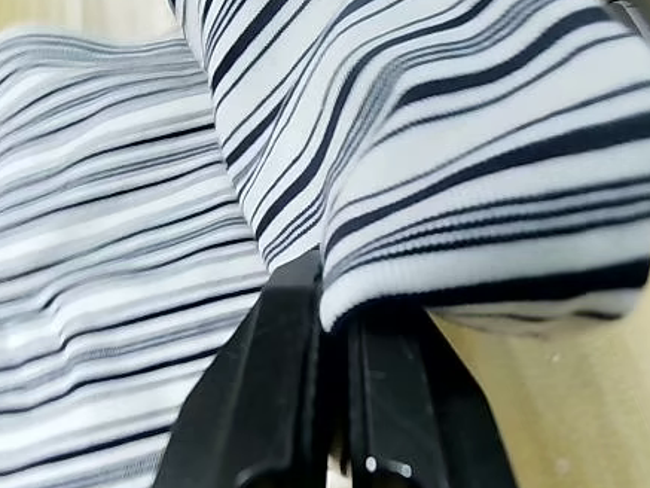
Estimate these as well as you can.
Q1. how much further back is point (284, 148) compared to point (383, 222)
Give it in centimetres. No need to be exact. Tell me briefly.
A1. Depth difference is 6 cm.

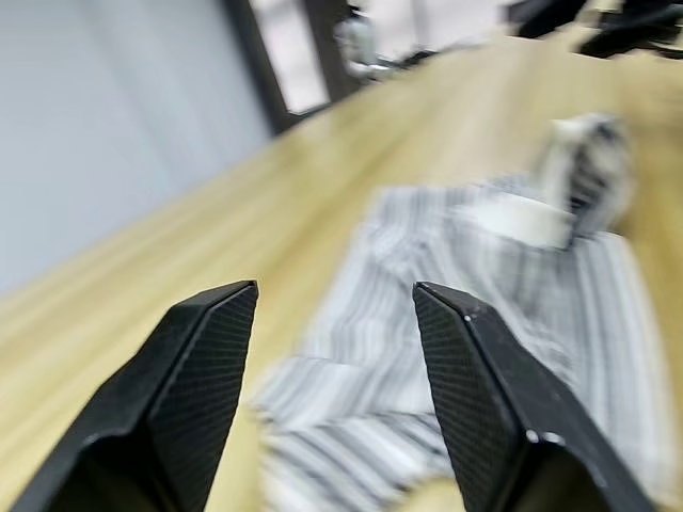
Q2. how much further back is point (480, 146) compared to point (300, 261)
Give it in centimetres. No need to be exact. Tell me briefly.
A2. Depth difference is 10 cm.

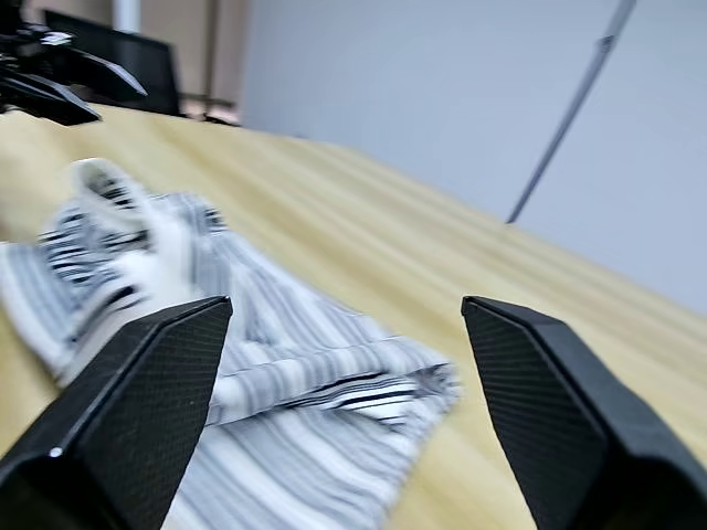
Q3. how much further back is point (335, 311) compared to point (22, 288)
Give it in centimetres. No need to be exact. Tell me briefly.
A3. Depth difference is 9 cm.

